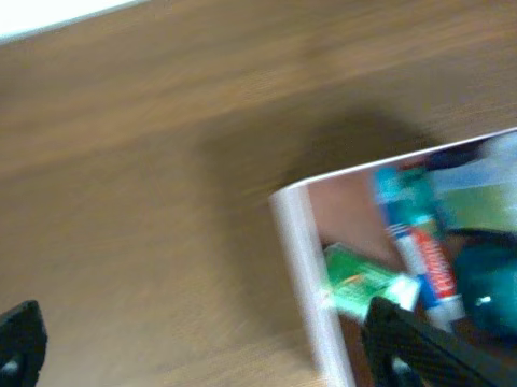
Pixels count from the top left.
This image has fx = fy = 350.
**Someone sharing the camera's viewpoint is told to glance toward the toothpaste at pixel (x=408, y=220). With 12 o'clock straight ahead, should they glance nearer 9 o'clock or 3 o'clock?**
3 o'clock.

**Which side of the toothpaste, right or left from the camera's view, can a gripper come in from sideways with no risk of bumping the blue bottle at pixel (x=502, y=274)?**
Left.

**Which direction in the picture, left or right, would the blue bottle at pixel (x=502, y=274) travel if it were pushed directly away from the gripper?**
Right.

